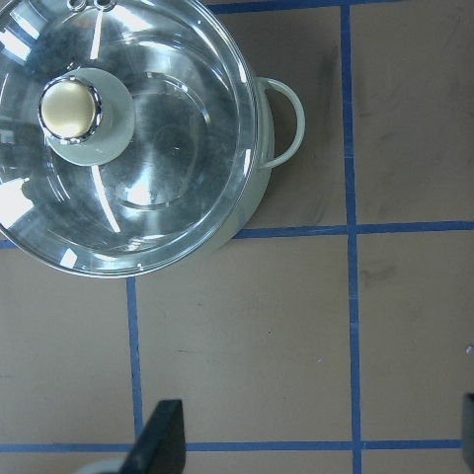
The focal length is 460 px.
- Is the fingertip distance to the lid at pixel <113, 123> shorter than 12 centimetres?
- no
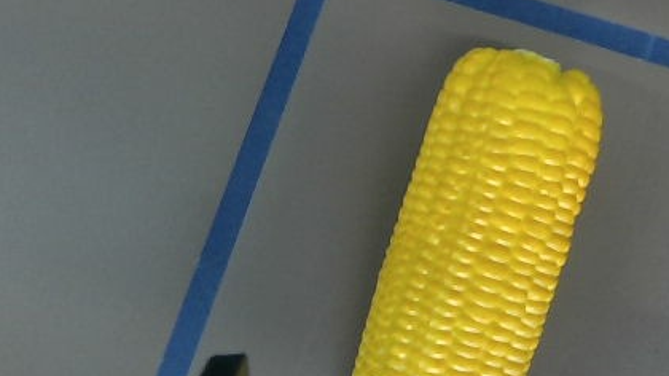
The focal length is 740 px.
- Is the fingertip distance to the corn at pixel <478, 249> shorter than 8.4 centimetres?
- yes
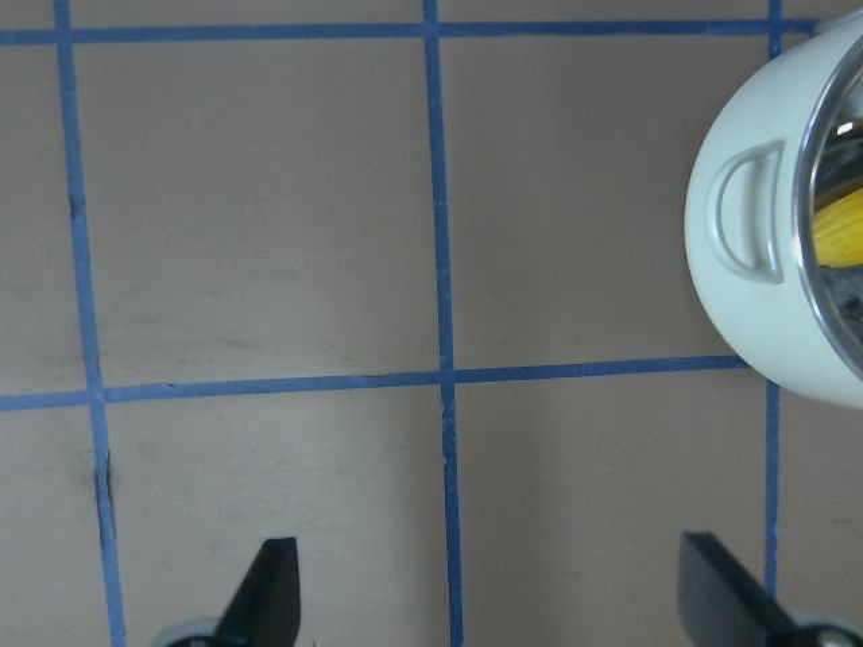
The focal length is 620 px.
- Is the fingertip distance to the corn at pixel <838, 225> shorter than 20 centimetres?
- no
